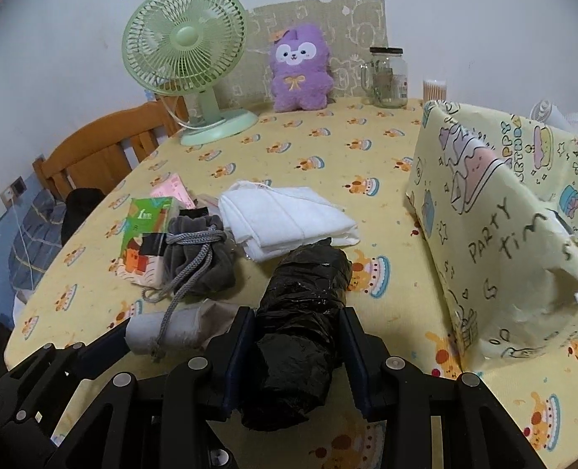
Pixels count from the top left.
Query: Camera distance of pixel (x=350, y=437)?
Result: About 9.4 cm.
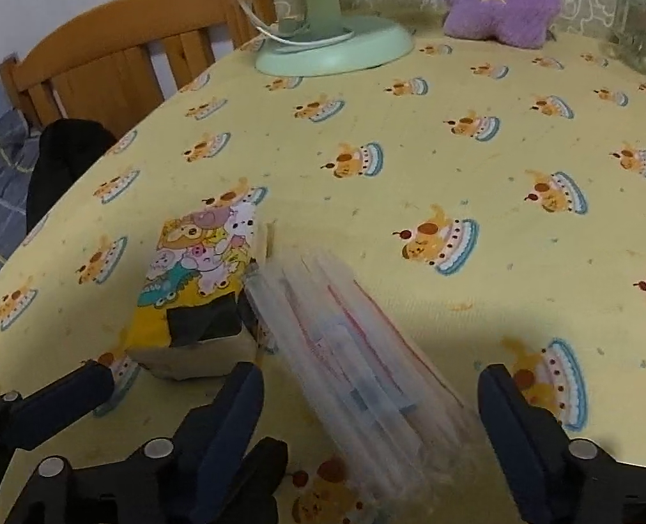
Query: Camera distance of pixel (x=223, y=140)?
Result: About 27.6 cm.
